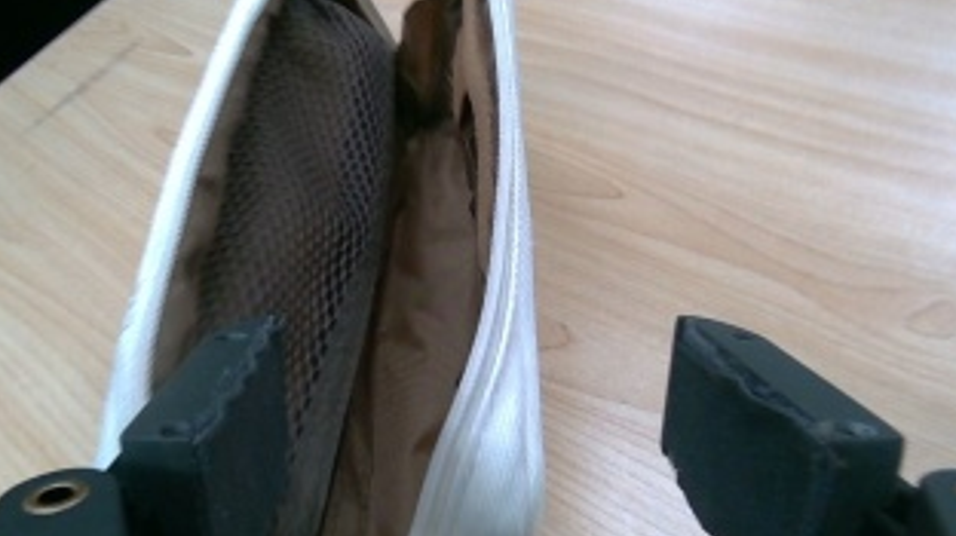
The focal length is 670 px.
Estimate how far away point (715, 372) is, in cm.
8.4
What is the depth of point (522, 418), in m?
0.11
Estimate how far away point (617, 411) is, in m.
0.20
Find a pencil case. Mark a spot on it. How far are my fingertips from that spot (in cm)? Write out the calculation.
Where the fingertips would meet: at (474, 360), depth ~ 11.2 cm
Pencil case: at (344, 212), depth ~ 19.4 cm
Ahead = object depth - fingertip depth = 19.4 - 11.2 = 8.2 cm
Right of the fingertips ~ -3.1 cm
Down from the fingertips ~ -3.8 cm
Distance = sqrt(ahead**2 + right**2 + down**2) = sqrt(8.2**2 + (-3.1)**2 + (-3.8)**2) = 9.6 cm
